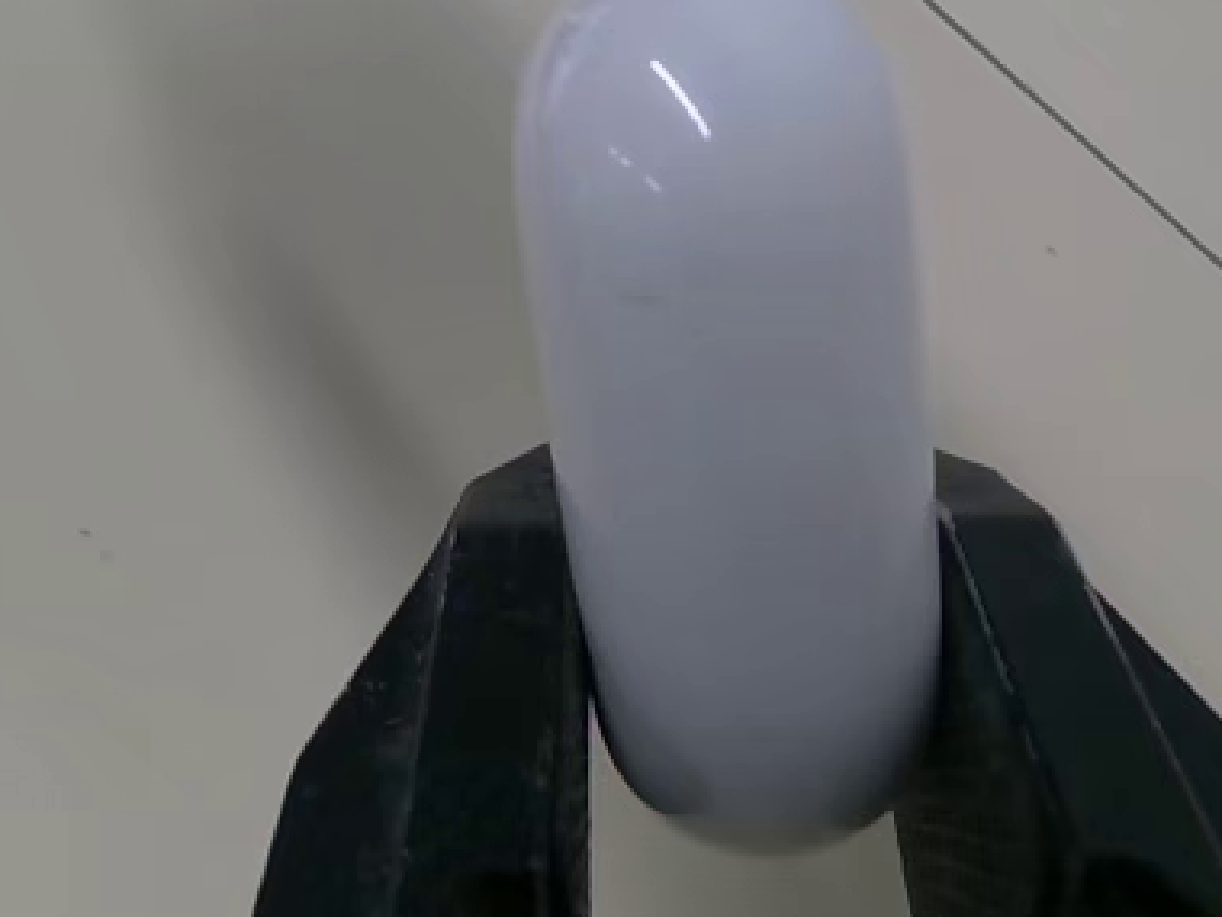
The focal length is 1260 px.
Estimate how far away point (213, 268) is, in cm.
21.4
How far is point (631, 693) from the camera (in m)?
0.07
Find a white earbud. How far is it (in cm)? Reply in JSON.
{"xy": [712, 172], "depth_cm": 6.4}
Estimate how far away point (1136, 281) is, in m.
0.22
